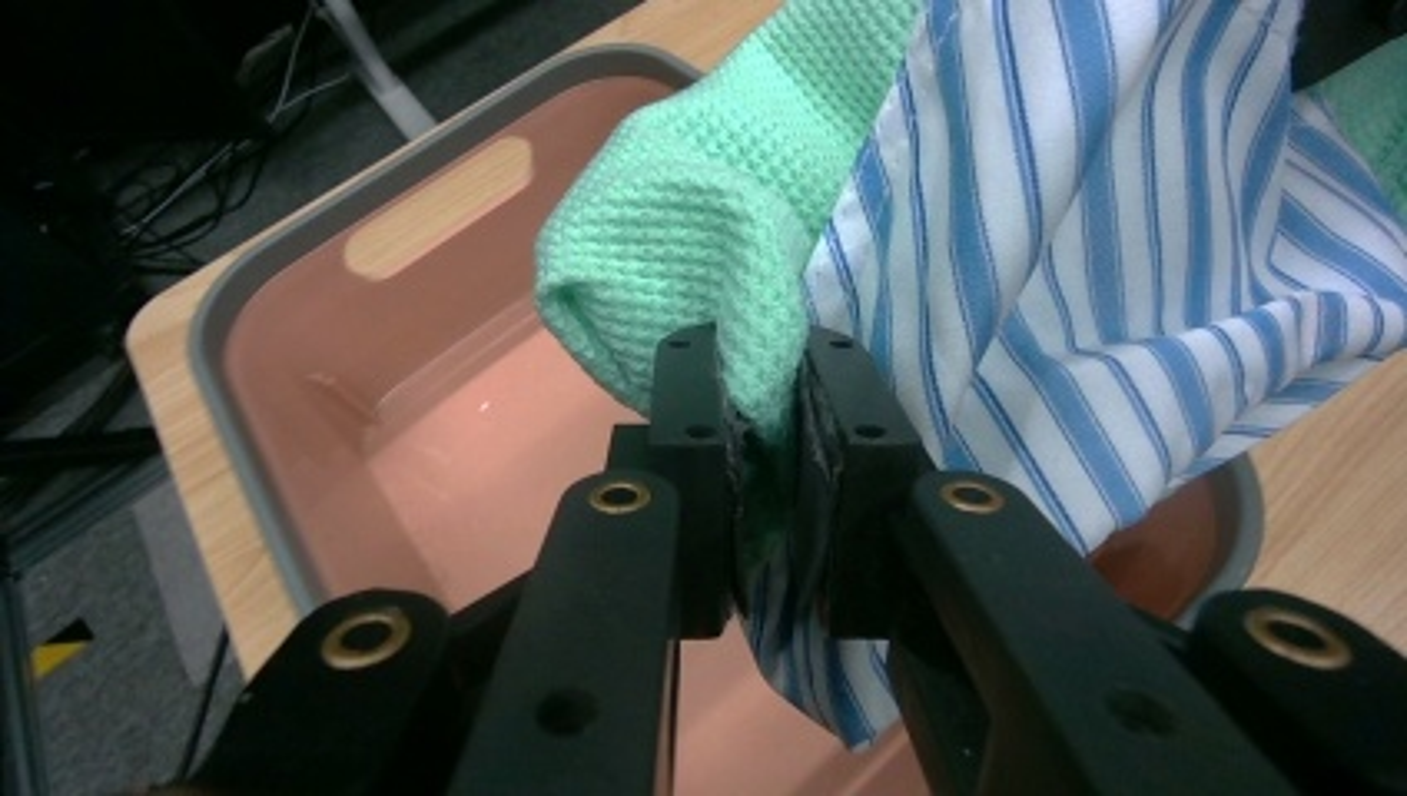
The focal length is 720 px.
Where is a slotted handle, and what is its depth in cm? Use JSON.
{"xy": [433, 200], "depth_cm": 27.8}
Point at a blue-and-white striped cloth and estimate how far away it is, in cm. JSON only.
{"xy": [1100, 250], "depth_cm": 12.3}
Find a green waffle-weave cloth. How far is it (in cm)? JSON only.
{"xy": [715, 217], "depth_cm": 9.4}
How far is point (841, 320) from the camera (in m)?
0.103
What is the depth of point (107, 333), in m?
1.269
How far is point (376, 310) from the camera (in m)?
0.285
